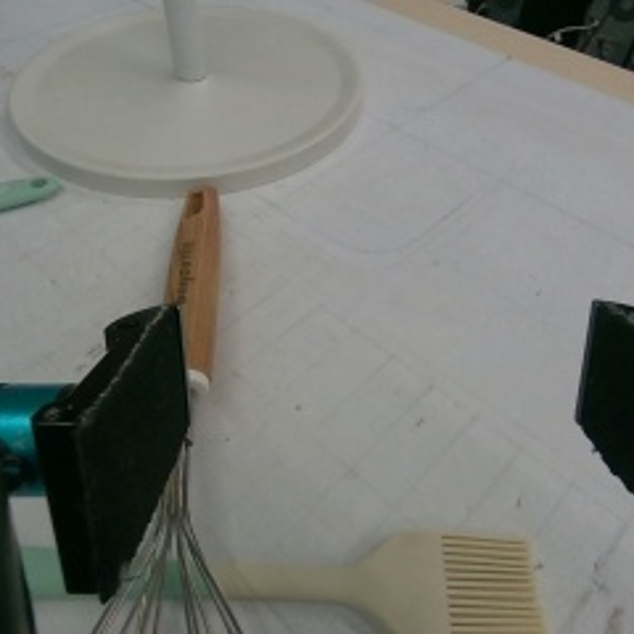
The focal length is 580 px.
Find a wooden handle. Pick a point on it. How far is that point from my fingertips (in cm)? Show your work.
Where the fingertips would meet: pixel (371, 359), depth ≈ 11.2 cm
Wooden handle: pixel (194, 265), depth ≈ 23.0 cm
Ahead = object depth - fingertip depth = 23.0 - 11.2 = 11.8 cm
Right of the fingertips ≈ -6.1 cm
Down from the fingertips ≈ -2.9 cm
Total distance = √(ahead² + right² + down²) = √(11.8² + (-6.1)² + (-2.9)²) = 13.6 cm
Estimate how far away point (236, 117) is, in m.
0.32
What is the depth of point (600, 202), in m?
0.30
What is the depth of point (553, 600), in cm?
17.1
